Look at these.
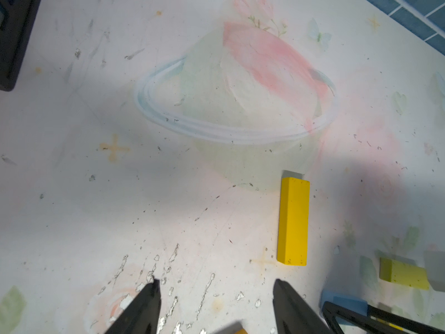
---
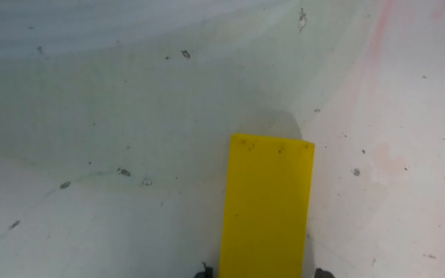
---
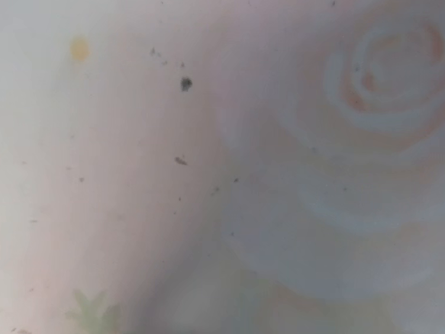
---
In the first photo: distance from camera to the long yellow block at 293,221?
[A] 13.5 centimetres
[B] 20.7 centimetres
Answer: B
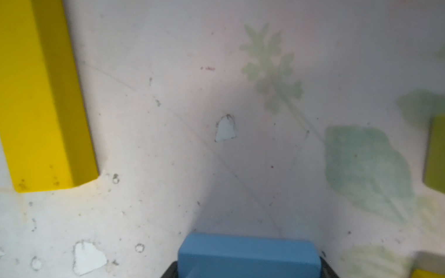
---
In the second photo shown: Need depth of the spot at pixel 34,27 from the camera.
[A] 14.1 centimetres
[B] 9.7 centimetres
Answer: B
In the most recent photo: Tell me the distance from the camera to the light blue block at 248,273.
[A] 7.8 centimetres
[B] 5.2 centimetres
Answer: A
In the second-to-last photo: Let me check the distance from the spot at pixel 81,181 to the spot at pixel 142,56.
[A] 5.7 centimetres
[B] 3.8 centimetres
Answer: B
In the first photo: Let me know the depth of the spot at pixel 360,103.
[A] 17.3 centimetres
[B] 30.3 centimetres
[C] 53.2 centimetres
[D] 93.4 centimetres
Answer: B
